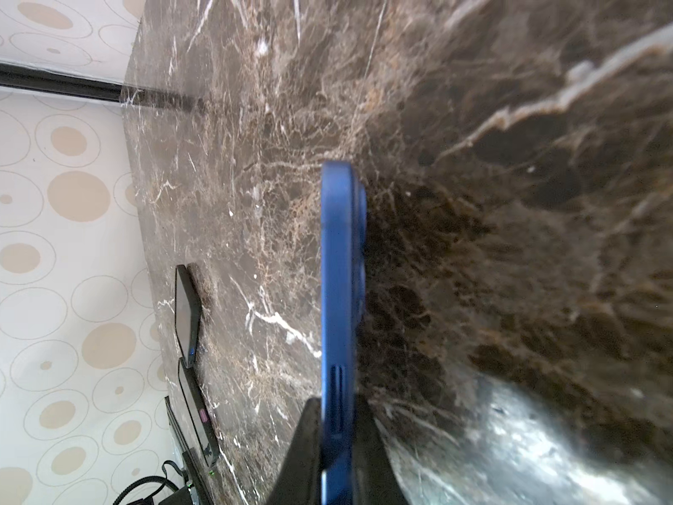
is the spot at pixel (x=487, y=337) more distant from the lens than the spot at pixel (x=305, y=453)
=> Yes
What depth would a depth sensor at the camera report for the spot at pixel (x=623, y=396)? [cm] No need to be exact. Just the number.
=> 7
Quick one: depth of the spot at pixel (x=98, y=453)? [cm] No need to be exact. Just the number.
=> 69
